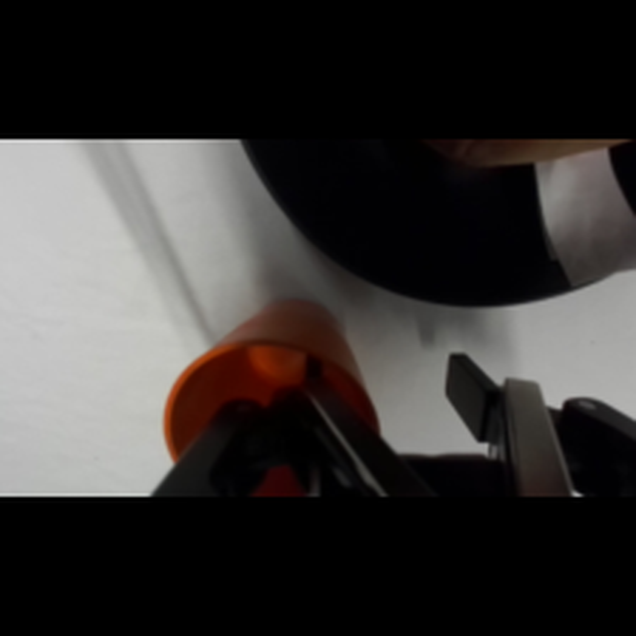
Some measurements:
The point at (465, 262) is 4.2 cm above the table.
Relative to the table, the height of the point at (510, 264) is 4.5 cm.
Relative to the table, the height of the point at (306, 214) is 5.7 cm.
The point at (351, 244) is 5.2 cm above the table.
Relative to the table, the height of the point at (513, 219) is 2.7 cm.
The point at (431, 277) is 5.1 cm above the table.
